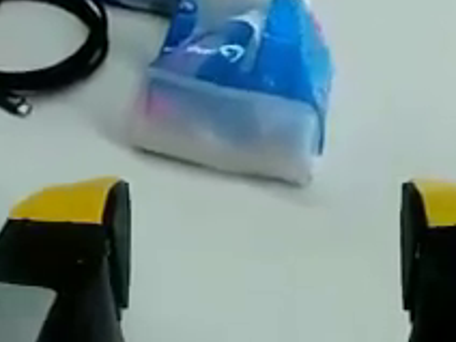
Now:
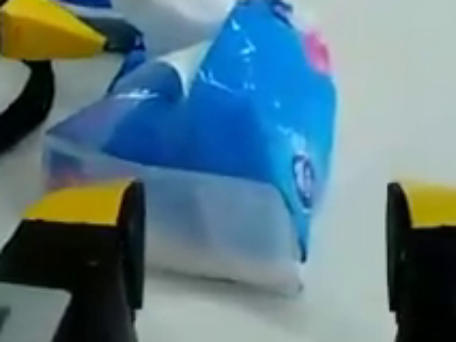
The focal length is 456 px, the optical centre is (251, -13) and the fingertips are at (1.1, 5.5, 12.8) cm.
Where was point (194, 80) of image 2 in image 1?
[262, 34]
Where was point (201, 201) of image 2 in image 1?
[259, 112]
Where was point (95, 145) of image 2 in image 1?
[188, 72]
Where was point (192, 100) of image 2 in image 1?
[261, 46]
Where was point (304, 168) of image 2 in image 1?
[323, 101]
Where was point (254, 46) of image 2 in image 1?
[298, 14]
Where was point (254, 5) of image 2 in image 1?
out of view
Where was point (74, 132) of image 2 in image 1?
[169, 64]
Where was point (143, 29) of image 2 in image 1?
out of view
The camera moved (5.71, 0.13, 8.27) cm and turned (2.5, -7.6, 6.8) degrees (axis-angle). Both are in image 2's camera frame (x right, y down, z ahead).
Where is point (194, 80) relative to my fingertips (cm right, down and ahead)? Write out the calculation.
In image 1: (262, 34)
Lens distortion: small
With the camera's turn undone = (262, 34) rotated by (-2.5, 7.6, -6.8) degrees = (330, 50)
Disparity in x = 330 − 194 = 136 px
Pixels from centre = 330 − 251 = 79 px
Depth = (focal length × move right − pixels from centre × move ahead) / disparity = (456 × 5.71 − 79 × 8.27) / 136 = (2603.76 − 653.33) / 136 = 1950.43 / 136 = 14.3 cm
Right of the camera = (x − centre x) × depth / focal length = (194 − 251) × 14.3 / 456 = -1.8 cm
Down from the camera = (y − centre y) × depth / focal length = (80 − (-13)) × 14.3 / 456 = 2.9 cm
Offset = (right, down, depth) − fingertips = (-1.8, 2.9, 14.3) − (1.1, 5.5, 12.8) = (-2.9, -2.6, 1.5) cm
Between the fingers? no
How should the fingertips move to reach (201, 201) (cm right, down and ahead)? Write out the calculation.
In image 1: (259, 112)
Lens distortion: noticeable, but triangulation still works here
With the camera's turn undone = (259, 112) rotated by (-2.5, 7.6, -6.8) degrees = (337, 130)
Disparity in x = 337 − 201 = 136 px
Pixels from centre = 337 − 251 = 86 px
Depth = (focal length × move right − pixels from centre × move ahead) / disparity = (456 × 5.71 − 86 × 8.27) / 136 = (2603.76 − 711.22) / 136 = 1892.54 / 136 = 13.9 cm
Right of the camera ≈ -1.7 cm
Down from the camera ≈ 7.1 cm
Offset = (right, down, depth) − fingertips = (-1.7, 7.1, 13.9) − (1.1, 5.5, 12.8) = (-2.8, 1.6, 1.1) cm
Between the fingers? maybe
